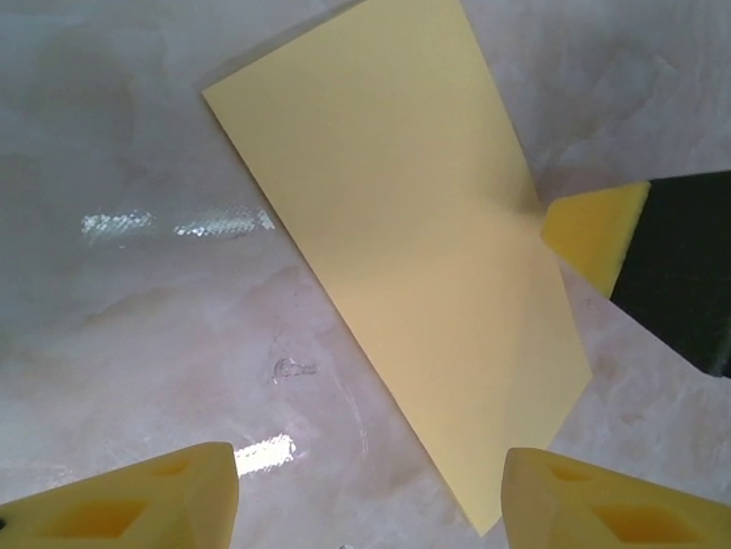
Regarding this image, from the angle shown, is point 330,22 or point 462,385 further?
point 462,385

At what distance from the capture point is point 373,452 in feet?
0.58

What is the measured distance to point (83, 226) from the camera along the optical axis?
0.12m

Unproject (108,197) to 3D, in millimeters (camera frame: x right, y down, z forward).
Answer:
(-61, -18, 122)

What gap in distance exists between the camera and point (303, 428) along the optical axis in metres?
0.16

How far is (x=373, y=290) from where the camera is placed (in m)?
0.17

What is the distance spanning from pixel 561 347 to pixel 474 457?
0.210ft

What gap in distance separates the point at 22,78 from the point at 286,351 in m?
0.09

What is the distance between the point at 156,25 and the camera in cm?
12.4

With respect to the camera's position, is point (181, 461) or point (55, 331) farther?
point (55, 331)

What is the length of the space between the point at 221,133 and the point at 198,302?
4.5 centimetres

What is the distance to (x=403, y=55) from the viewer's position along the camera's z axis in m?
0.16

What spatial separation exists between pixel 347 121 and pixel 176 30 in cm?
5.2

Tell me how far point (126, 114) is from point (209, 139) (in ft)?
0.07

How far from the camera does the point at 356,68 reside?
0.511 feet

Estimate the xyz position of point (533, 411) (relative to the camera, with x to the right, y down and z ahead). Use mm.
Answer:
(73, 60, 223)

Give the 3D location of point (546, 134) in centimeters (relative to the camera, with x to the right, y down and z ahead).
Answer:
(7.3, -5.6, 20.7)

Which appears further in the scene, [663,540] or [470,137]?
[470,137]

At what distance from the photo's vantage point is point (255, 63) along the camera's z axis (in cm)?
13.8

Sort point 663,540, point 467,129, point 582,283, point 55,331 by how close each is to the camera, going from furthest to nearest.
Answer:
point 582,283 > point 467,129 > point 55,331 > point 663,540

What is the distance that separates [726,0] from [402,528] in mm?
315

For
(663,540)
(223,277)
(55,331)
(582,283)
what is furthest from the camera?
(582,283)

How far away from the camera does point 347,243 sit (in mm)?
161
